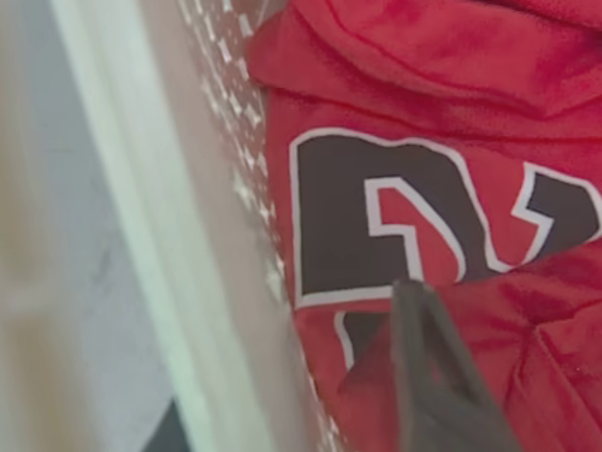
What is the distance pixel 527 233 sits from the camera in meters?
0.199

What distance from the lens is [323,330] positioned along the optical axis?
0.587ft

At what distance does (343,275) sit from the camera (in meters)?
0.189

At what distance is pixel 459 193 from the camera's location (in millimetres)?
199

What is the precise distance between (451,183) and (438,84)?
0.095 ft

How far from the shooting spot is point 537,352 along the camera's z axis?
19.4 cm

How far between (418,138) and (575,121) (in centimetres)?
4.6

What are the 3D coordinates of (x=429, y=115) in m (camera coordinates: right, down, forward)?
(0.038, -0.032, 0.202)

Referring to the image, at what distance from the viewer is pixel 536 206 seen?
199mm

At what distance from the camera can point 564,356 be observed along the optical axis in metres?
0.194

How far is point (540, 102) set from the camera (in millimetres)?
194

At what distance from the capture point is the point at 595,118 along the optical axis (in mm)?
200

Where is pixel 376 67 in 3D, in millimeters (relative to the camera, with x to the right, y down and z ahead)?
(20, -43, 188)

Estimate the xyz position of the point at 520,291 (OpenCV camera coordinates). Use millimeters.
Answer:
(65, 19, 200)
